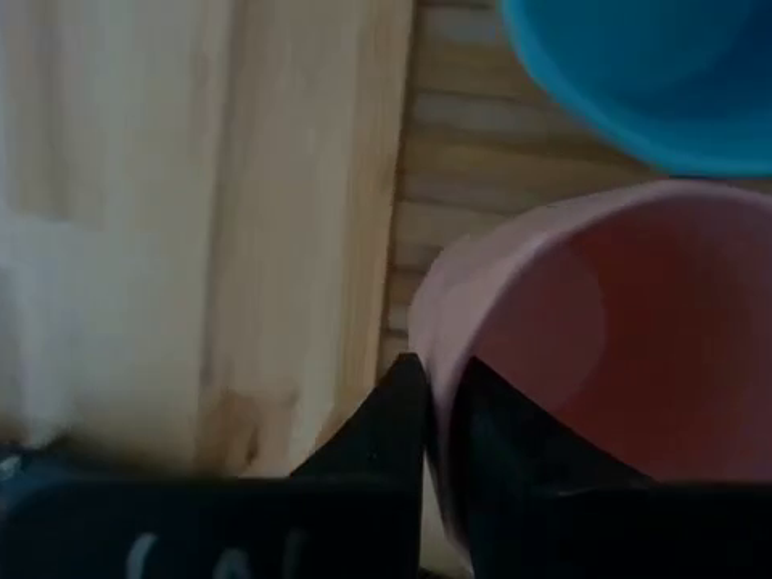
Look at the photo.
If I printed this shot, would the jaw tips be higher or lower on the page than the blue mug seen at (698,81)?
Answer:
lower
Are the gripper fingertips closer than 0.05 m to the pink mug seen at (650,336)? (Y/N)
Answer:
N
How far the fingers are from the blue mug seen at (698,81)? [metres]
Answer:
0.125
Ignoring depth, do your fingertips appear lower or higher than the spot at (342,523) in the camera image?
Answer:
higher
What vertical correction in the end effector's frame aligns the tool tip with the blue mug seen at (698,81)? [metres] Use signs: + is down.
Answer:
-0.063
